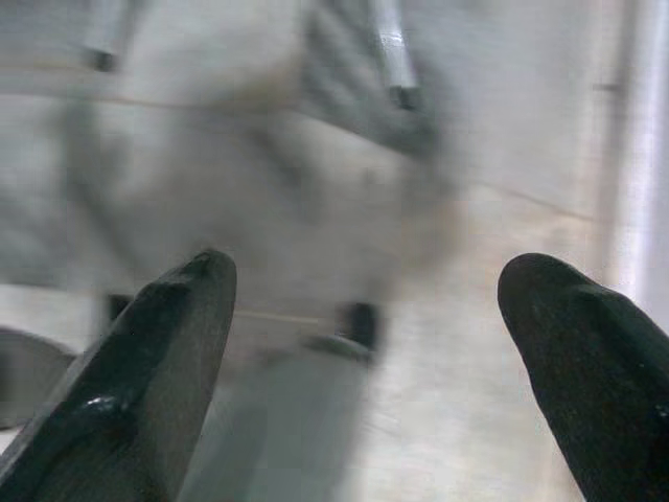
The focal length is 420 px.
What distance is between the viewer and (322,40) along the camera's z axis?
2.235 ft

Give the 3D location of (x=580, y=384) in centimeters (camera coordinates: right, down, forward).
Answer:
(4.1, 2.2, 7.1)

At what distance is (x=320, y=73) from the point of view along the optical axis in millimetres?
682

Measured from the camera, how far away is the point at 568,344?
2.90 inches

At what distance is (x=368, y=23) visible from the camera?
2.175 feet

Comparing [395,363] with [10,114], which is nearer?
[395,363]

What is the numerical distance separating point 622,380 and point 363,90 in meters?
0.657

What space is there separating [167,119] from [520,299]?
82.1 cm

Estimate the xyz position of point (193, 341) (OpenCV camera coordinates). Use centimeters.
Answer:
(-2.4, 1.6, 7.2)

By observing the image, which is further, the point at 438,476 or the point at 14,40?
the point at 14,40

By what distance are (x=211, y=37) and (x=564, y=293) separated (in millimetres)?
831

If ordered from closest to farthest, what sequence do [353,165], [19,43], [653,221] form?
[653,221] < [353,165] < [19,43]

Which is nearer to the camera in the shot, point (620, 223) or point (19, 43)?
point (620, 223)

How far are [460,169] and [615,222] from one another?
0.744 feet

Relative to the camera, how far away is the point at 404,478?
2.015 feet

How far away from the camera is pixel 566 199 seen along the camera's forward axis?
2.094ft

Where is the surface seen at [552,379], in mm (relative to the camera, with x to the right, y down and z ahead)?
(41, 24, 80)

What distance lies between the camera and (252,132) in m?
0.738

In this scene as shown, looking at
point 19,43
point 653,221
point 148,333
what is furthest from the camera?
point 19,43

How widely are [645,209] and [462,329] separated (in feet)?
0.930

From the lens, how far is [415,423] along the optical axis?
0.620m

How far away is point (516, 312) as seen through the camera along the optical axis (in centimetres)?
9.5

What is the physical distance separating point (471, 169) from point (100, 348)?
2.124 feet
